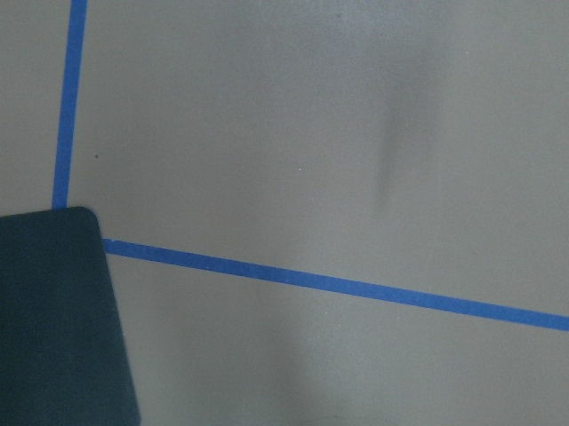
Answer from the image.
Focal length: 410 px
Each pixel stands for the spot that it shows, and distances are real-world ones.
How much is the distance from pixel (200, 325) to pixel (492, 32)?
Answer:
Approximately 26.1 centimeters.
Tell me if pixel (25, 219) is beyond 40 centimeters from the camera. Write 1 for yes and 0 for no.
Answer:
0
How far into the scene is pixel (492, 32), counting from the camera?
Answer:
Around 24.5 centimeters.
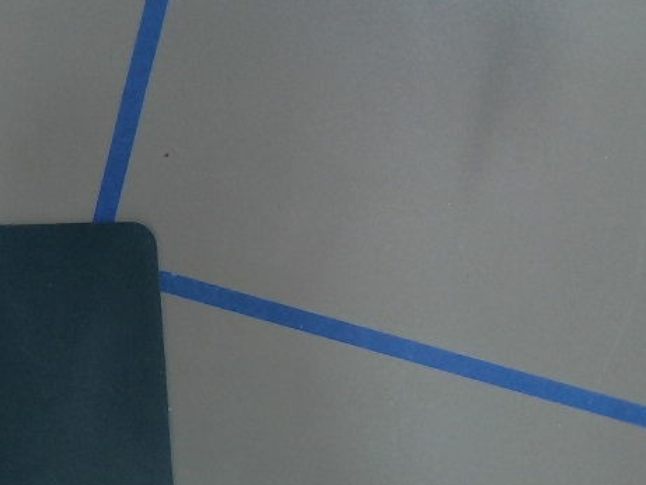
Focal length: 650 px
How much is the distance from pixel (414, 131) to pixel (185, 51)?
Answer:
Approximately 10.7 centimeters.
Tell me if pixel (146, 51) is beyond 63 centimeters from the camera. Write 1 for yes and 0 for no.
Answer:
0
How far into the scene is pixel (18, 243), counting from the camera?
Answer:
Around 29.7 centimeters.
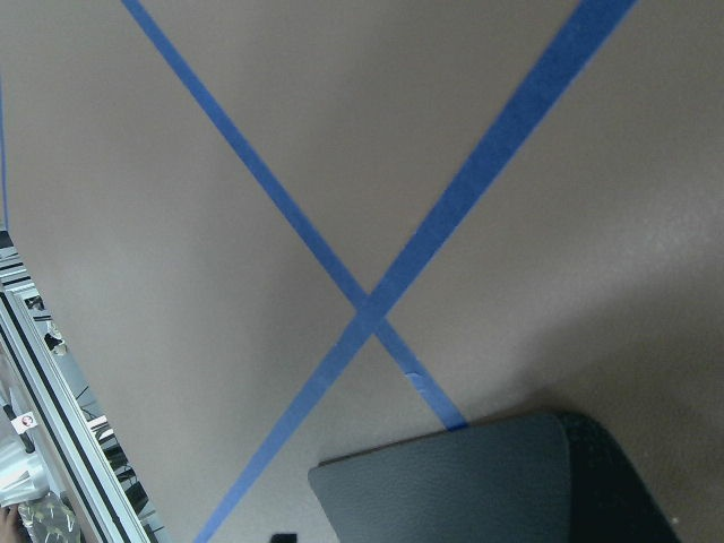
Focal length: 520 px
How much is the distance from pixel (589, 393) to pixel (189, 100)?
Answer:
Approximately 21.1 centimeters.
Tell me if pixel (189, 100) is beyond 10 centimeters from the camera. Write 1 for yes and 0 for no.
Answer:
1
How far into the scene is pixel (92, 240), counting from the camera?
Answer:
Around 40.2 centimeters.
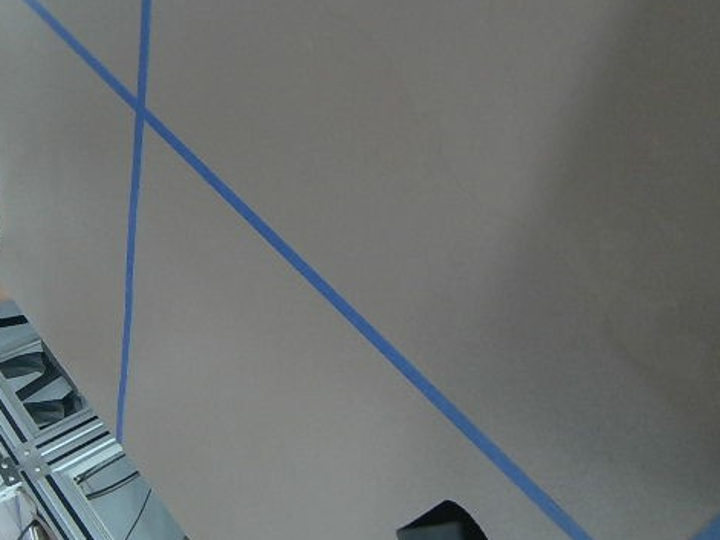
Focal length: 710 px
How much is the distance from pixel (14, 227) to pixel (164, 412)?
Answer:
Approximately 28.1 centimeters.
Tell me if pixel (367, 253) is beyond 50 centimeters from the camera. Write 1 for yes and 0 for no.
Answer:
0
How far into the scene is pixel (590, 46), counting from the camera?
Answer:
Around 24.1 centimeters.
